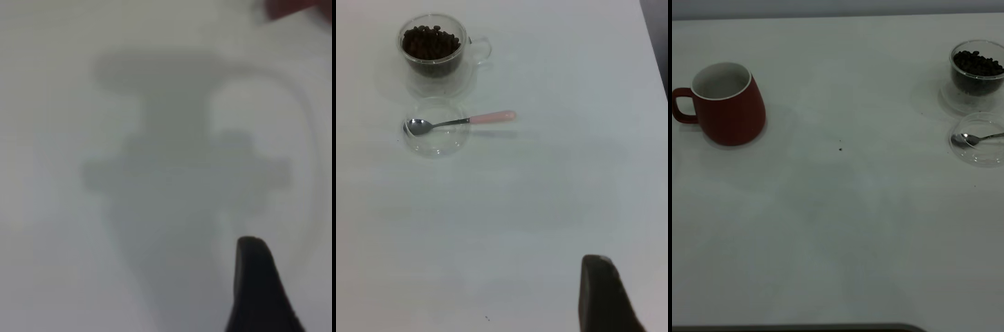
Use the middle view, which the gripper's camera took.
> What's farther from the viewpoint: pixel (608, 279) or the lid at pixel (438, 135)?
Looks like the lid at pixel (438, 135).
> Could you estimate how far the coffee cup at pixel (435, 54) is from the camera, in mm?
That's 526 mm.
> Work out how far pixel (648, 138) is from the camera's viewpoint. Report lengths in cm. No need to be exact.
Maybe 56 cm.
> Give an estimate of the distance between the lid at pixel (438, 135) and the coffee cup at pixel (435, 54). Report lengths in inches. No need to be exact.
They're about 4 in apart.
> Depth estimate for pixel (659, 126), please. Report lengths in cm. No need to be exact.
Its depth is about 57 cm.
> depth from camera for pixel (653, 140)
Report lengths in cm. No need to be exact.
It's roughly 56 cm from the lens.
